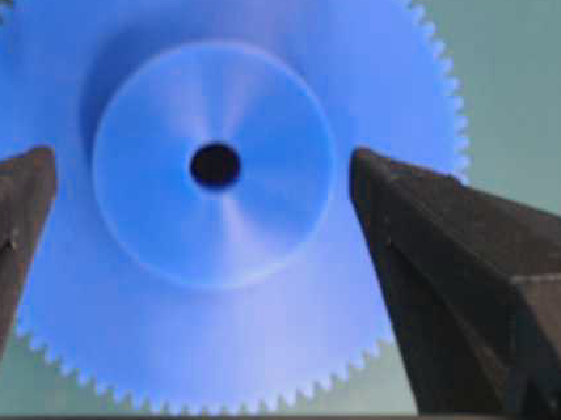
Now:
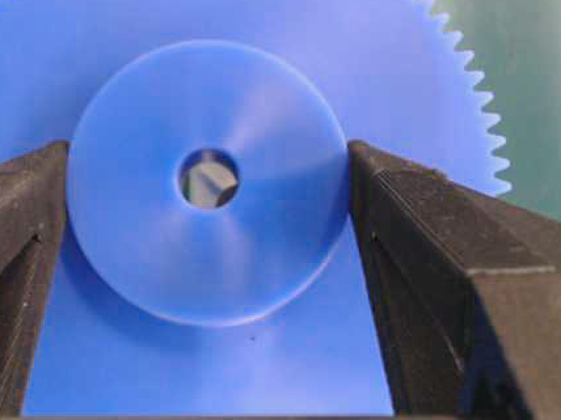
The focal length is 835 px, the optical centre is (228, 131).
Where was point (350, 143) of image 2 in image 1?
moved
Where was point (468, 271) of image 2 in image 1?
on the gripper
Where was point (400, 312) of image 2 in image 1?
on the gripper
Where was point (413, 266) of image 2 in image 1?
on the gripper
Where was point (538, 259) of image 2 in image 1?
on the gripper
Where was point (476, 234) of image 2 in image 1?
on the gripper
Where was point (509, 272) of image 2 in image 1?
on the gripper
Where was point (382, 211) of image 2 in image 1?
on the gripper
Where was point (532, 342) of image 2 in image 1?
on the gripper
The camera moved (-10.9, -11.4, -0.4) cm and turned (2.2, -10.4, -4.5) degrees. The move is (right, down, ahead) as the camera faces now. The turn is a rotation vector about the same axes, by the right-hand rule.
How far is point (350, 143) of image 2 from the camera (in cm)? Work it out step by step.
Match in image 1: it moved, so can't triangulate
Depth ≈ 15.1 cm
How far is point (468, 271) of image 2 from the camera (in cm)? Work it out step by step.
Match in image 1: it moves with the camera, so can't triangulate
Depth ≈ 9.3 cm
